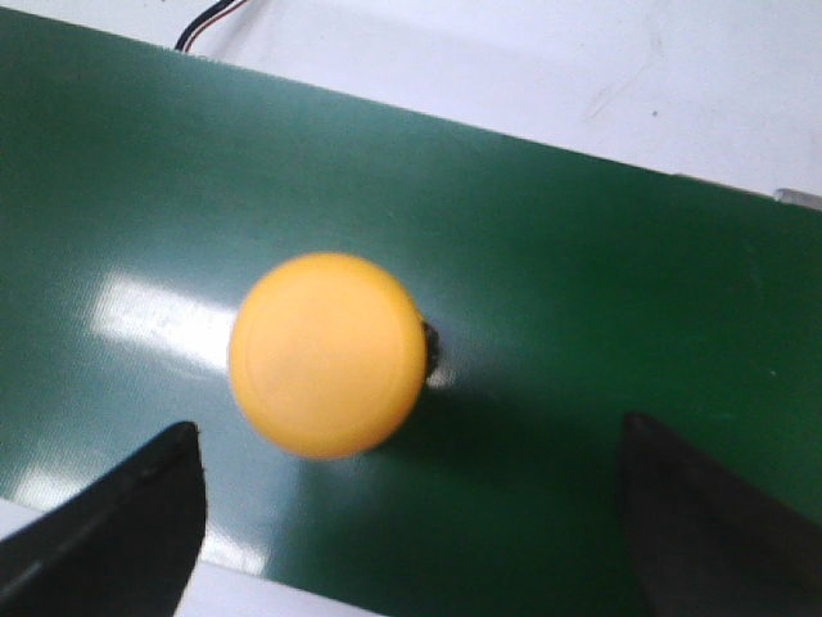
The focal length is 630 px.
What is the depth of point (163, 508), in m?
0.097
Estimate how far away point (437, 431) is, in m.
0.189
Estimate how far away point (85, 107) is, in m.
0.210
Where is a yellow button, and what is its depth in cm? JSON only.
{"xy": [326, 354], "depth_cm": 10.9}
